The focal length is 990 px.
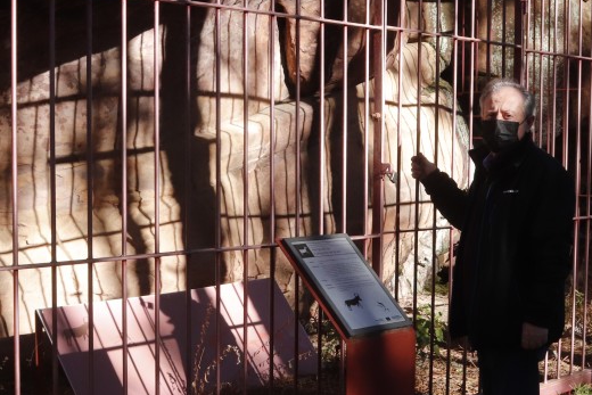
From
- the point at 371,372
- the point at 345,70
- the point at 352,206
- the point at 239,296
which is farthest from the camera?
the point at 352,206

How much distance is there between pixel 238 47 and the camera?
22.8 ft

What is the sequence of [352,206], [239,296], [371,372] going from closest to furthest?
[371,372], [239,296], [352,206]

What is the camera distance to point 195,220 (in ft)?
21.0

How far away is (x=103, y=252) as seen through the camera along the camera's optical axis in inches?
237

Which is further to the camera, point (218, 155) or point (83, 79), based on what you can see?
point (83, 79)

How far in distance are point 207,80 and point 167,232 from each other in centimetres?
105

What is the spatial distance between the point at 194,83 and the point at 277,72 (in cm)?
83

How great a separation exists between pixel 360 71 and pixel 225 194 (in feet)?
5.85

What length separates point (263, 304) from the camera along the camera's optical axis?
607 cm

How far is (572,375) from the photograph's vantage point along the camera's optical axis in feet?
20.4

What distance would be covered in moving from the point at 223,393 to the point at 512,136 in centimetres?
222

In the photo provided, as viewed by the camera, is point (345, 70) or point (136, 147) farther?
point (136, 147)

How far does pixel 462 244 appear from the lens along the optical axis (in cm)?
450

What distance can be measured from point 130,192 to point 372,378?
2953 millimetres

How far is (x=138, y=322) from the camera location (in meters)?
5.43

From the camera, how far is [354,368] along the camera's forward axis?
372cm

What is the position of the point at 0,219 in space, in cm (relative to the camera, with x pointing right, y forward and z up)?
(-173, 575, -13)

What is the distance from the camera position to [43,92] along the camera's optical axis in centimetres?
592

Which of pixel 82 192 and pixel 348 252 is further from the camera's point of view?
pixel 82 192

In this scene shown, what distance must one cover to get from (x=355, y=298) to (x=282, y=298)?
2.38 metres

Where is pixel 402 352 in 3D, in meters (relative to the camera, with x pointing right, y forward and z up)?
(0.42, 3.93, -0.61)

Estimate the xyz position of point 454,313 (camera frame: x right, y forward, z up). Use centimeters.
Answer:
(72, 456, -53)
